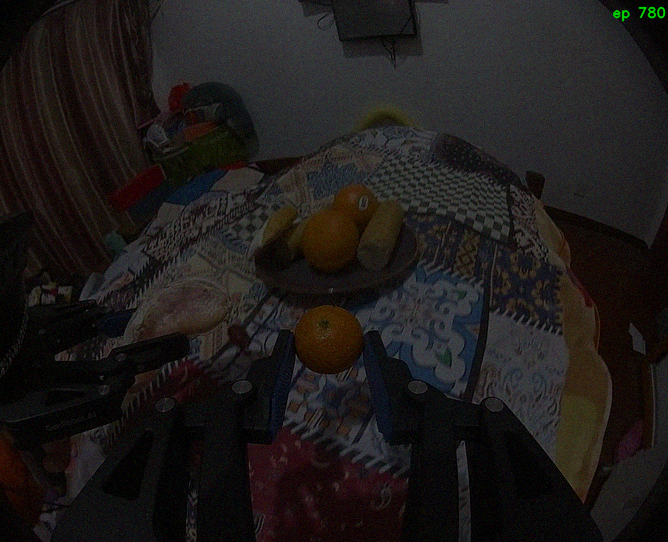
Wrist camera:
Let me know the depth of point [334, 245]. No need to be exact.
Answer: 255 mm.
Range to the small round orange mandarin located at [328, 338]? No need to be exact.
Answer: 109 mm.
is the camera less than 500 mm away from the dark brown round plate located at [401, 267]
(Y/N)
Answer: Y.
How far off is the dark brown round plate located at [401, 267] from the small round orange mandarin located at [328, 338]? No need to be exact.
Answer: 158 mm.
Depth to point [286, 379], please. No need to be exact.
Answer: 92 mm.
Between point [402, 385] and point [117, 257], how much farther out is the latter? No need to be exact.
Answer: 672 mm.
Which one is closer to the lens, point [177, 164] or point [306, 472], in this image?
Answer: Point [306, 472].
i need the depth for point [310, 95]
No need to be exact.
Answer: 1249 mm.
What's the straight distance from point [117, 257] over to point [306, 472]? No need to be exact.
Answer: 1020 mm.
